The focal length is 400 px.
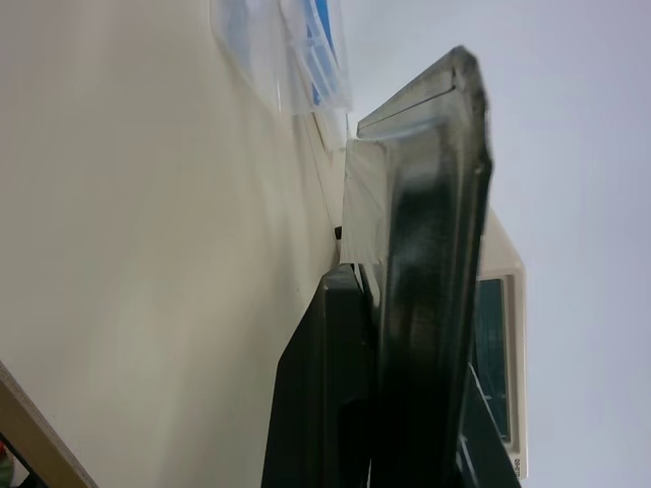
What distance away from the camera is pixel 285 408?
0.062 m

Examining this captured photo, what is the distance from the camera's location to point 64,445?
72mm

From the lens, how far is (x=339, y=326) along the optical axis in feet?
0.221

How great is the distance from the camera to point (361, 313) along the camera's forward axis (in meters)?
0.069

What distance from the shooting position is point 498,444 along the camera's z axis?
64 millimetres
